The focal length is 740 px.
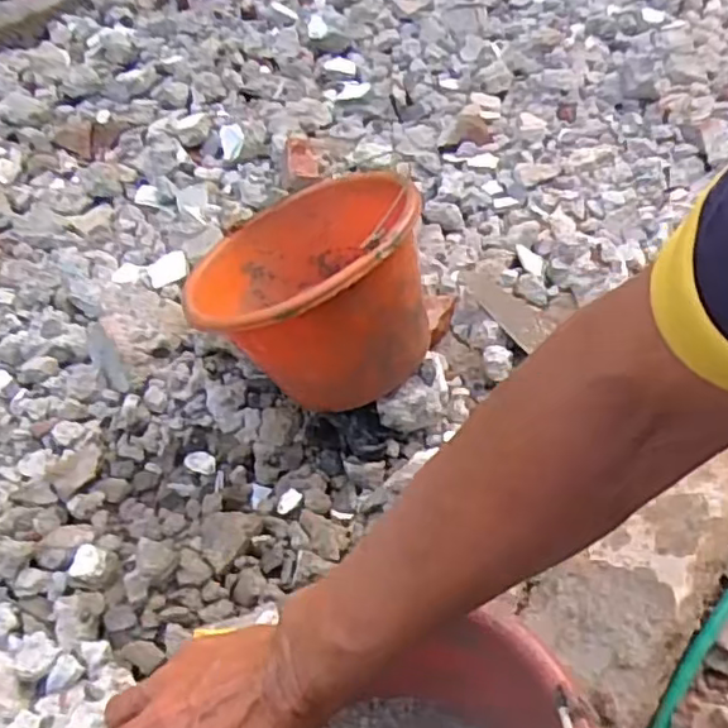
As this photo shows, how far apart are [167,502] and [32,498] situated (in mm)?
129

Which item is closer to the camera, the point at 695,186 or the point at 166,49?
the point at 695,186

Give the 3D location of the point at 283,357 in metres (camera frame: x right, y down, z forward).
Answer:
(-0.075, -0.007, 0.699)

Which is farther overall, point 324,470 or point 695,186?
point 695,186

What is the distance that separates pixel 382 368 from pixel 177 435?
0.222 metres

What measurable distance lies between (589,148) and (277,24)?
0.556m

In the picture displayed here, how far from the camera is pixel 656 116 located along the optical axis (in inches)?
43.31

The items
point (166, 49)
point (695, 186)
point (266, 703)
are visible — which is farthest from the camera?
point (166, 49)

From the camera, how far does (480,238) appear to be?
97.2 cm

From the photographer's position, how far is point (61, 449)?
29.71 inches

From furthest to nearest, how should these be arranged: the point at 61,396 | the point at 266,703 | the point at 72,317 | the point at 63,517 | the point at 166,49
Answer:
the point at 166,49 → the point at 72,317 → the point at 61,396 → the point at 63,517 → the point at 266,703

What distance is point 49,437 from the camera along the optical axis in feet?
2.509

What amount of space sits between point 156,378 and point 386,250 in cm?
33.0

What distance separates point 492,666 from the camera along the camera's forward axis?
0.497m

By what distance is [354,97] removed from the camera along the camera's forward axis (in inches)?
44.27

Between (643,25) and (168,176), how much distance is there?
2.769 feet

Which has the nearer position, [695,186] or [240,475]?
[240,475]

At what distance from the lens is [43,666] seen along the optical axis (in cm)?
62.0

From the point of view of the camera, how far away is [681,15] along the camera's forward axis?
1.291m

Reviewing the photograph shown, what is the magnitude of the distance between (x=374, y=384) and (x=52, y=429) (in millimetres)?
336

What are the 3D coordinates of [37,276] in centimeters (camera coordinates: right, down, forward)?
(-40.3, -10.8, 92.1)

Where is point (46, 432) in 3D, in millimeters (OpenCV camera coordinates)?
(-327, 71, 770)

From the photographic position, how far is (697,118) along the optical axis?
1.098 metres
